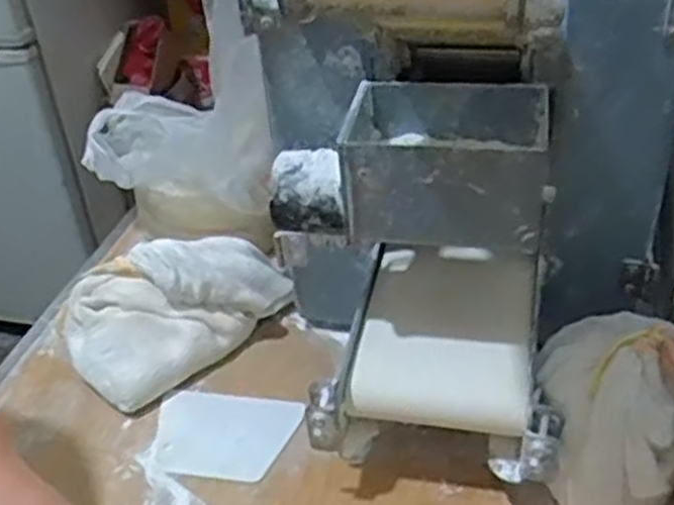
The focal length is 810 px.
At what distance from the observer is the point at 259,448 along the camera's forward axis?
0.670 metres

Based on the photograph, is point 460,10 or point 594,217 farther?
point 594,217

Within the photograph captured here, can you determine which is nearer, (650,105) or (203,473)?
(650,105)

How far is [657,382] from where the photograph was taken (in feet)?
1.711

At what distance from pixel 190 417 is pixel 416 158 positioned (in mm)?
328

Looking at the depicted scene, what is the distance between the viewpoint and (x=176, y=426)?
0.694m

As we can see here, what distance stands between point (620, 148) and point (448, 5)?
1.043 feet

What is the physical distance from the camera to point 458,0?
31.8 centimetres

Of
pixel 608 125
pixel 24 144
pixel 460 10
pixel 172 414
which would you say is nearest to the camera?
pixel 460 10

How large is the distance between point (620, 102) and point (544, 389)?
0.209 m

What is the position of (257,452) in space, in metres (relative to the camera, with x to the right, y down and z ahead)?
(-0.066, 0.166, 0.668)

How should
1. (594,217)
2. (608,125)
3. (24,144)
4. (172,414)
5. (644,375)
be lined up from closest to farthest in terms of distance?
(644,375)
(608,125)
(594,217)
(172,414)
(24,144)

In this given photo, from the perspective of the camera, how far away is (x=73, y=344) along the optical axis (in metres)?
0.746

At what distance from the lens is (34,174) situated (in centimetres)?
163.4

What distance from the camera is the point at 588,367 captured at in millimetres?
563

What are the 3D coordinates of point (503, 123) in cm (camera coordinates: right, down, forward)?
(12.0, -9.2, 57.7)

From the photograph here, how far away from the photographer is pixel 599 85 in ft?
1.824

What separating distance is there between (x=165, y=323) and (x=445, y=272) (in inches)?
9.98

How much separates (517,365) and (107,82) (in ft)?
4.324

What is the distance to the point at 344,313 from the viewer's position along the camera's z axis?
75.7 cm

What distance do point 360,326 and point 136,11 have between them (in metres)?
1.421

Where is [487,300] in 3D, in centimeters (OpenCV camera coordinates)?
(12.5, 4.0, 66.6)

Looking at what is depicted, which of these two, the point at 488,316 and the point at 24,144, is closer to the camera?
the point at 488,316
